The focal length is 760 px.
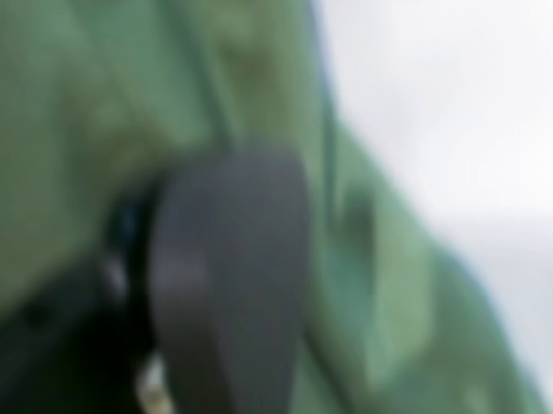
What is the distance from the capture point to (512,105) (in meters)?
0.168

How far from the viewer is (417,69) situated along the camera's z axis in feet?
0.573

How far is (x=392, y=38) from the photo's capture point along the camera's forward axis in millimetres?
176

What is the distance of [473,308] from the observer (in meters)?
0.173

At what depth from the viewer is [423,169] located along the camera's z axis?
0.583 ft

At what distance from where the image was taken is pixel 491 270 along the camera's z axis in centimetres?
17.5

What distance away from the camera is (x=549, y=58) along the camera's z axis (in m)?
0.164

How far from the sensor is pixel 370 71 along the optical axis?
0.586 ft
